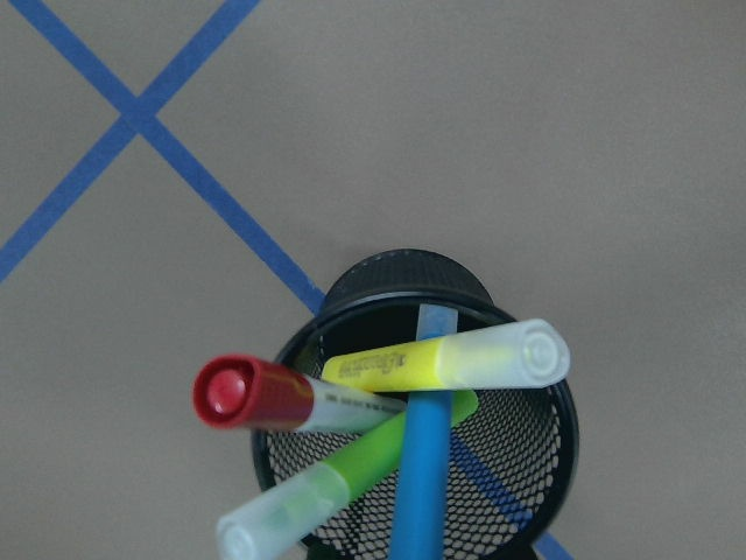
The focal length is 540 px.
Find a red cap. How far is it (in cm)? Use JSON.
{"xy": [247, 391], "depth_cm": 11.2}
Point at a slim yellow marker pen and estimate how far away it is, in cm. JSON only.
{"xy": [525, 355], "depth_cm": 12.4}
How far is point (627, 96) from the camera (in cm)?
21.8
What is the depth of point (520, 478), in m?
0.17
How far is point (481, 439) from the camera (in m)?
0.21
